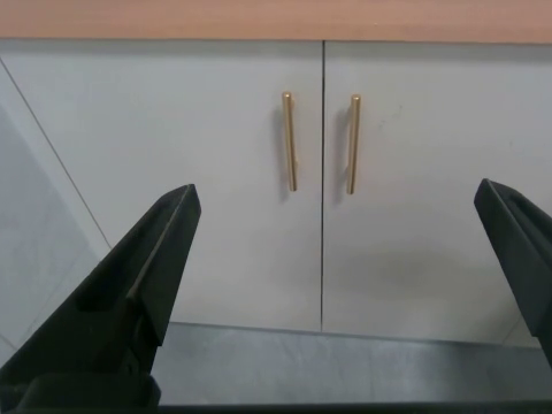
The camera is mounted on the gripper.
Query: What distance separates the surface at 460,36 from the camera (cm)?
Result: 34.6 cm
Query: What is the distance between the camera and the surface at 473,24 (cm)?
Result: 33.8 cm
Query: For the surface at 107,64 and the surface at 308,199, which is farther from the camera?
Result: The surface at 308,199
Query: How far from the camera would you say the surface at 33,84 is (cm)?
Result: 47.8 cm
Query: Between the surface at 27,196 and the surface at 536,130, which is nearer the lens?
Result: The surface at 536,130
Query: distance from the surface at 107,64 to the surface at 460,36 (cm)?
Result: 38.3 cm
